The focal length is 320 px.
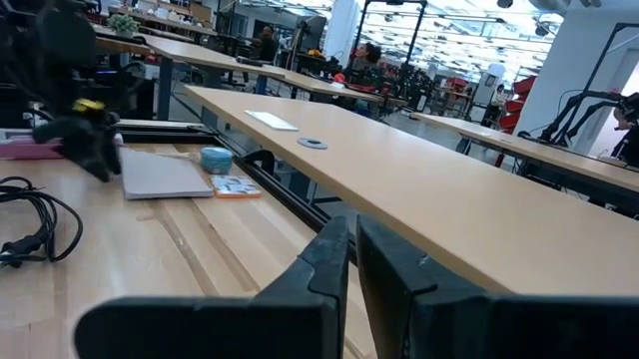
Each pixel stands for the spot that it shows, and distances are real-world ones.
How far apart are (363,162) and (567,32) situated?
5.102 metres

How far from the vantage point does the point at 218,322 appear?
3.5 cm

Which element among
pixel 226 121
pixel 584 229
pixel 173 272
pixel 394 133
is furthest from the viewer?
pixel 394 133

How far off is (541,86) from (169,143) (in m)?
5.197

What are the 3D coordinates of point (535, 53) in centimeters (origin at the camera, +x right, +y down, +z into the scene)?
(302.6, -177.6, 445.7)

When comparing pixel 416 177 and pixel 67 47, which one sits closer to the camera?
pixel 67 47

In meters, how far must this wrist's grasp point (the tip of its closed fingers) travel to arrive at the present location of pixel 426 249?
0.379

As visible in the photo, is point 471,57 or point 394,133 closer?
point 394,133

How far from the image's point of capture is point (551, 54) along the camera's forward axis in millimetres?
4371

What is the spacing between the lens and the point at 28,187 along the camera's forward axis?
0.377 m

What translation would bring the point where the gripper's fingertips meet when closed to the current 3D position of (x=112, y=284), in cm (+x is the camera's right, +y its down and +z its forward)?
(-21.2, 8.3, 20.3)

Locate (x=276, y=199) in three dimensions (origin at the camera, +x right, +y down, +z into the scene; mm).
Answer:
(-75, 34, 575)

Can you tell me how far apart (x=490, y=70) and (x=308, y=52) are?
9.586 ft

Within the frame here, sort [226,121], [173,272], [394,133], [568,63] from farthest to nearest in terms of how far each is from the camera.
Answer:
1. [568,63]
2. [394,133]
3. [226,121]
4. [173,272]

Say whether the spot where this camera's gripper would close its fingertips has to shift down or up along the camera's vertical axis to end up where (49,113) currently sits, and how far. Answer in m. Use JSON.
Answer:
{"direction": "up", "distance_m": 0.107}

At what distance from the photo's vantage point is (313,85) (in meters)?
2.681

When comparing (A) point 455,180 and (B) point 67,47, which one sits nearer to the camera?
(B) point 67,47

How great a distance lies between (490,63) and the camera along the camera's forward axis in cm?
468.1

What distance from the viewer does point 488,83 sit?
14.560 ft

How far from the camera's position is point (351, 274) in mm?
426

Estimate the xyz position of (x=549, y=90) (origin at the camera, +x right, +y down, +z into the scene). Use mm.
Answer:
(3146, -1232, 4354)

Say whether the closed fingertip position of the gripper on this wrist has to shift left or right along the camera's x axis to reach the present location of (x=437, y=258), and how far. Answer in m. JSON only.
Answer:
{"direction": "right", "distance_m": 0.154}

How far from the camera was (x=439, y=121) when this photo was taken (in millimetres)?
2387

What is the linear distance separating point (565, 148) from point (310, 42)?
2633 mm

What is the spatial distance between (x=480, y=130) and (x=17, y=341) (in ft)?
9.088

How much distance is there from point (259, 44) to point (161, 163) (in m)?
3.291

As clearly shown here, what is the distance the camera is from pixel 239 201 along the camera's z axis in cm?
53.5
